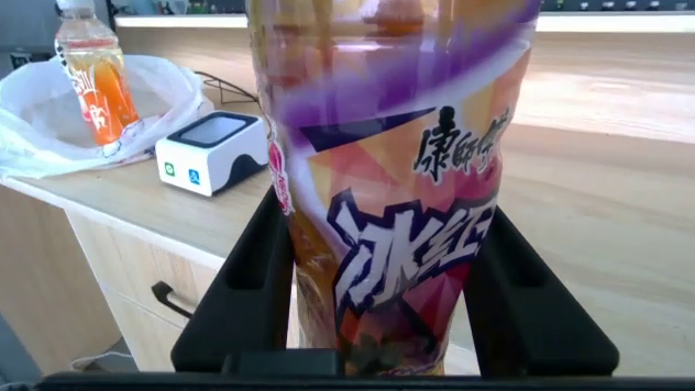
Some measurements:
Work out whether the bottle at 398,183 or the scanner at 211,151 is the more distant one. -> the scanner
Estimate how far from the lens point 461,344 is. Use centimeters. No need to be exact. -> about 25 cm
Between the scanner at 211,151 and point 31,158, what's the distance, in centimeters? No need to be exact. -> about 30 cm
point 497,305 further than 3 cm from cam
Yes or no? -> yes
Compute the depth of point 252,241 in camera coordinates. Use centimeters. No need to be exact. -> about 10 cm
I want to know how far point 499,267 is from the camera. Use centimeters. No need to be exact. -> about 9 cm
